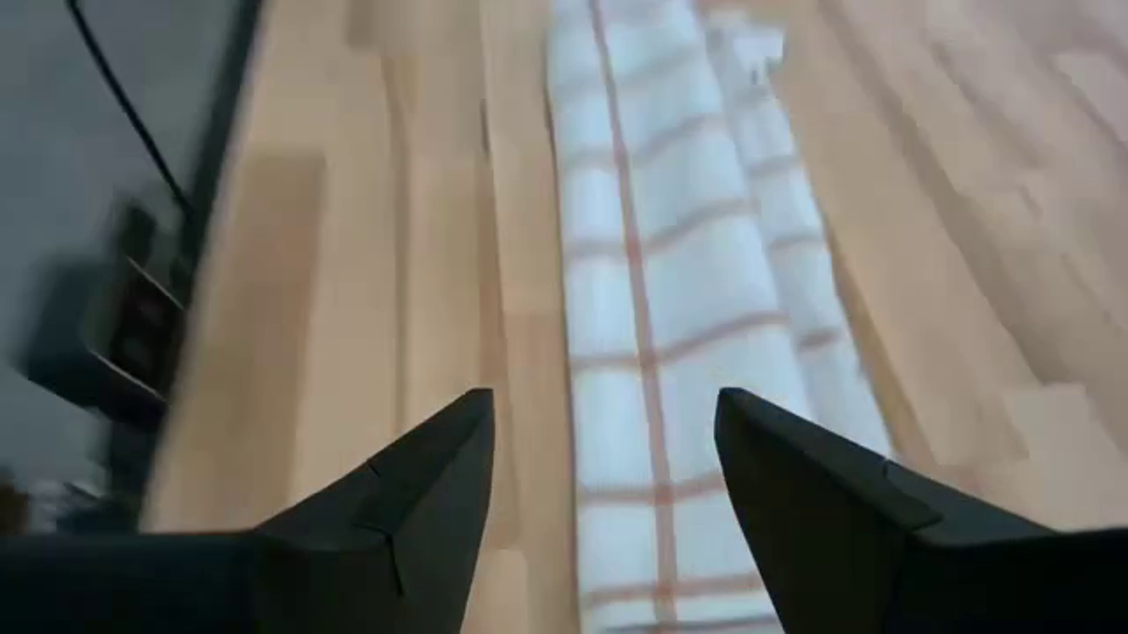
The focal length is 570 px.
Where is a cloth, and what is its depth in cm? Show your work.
Pixel: (702, 298)
Edges: (568, 321), (839, 305)
Size in pixels = sqrt((839 - 568)^2 + (321 - 305)^2) = 271 px
Actual size ≈ 13.1 cm
Depth = focal length * actual size / size in pixels = 570 * 13.1 / 271 = 27.6 cm
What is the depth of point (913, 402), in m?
0.254
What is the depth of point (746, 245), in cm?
28.5
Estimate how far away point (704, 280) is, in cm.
27.5
